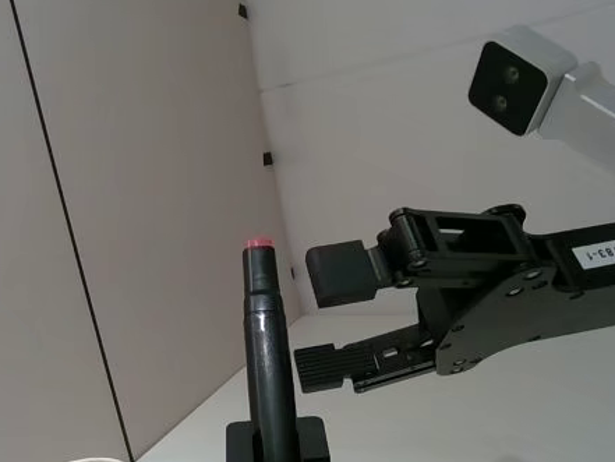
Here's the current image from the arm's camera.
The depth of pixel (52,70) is 18 inches.
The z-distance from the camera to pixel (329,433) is 21 inches.
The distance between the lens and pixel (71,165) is 19 inches.
